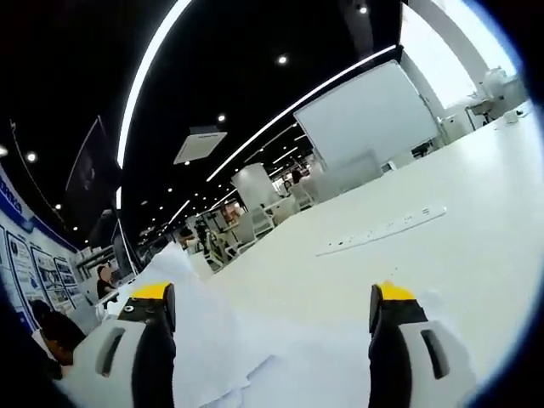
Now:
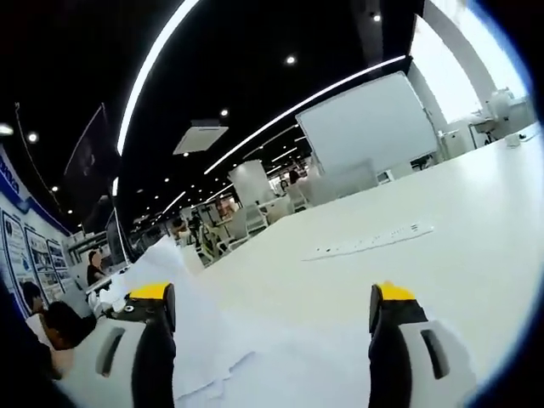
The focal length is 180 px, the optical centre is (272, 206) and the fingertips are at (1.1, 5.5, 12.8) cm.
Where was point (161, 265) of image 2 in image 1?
[167, 272]
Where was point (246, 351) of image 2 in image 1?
[261, 355]
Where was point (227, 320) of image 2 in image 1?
[239, 323]
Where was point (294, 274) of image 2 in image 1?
[306, 272]
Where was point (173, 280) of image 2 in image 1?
[175, 282]
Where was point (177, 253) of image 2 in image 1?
[184, 260]
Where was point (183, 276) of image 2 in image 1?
[190, 281]
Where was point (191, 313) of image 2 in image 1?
[201, 319]
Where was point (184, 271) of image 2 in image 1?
[192, 277]
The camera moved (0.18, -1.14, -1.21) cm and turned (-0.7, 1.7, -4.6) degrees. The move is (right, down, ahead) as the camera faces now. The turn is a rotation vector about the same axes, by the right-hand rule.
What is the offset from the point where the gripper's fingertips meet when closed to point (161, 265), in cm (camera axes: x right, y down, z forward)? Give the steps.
In image 1: (167, 272)
Lens distortion: too large to triangulate
Depth by eye ≈ 27.4 cm
Right of the camera ≈ -20.7 cm
Down from the camera ≈ 11.0 cm
Offset = (right, down, depth) - fingertips = (-20.7, 11.0, 27.4) - (1.1, 5.5, 12.8) = (-21.8, 5.5, 14.6) cm
If I closed now, would that point be between the fingertips? no
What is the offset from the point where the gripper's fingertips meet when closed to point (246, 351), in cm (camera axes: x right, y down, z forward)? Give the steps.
In image 1: (261, 355)
Lens distortion: too large to triangulate
Depth by eye ≈ 17.5 cm
Right of the camera ≈ -3.4 cm
Down from the camera ≈ 18.9 cm
Offset = (right, down, depth) - fingertips = (-3.4, 18.9, 17.5) - (1.1, 5.5, 12.8) = (-4.5, 13.4, 4.7) cm
If I closed now, would that point be between the fingertips? no
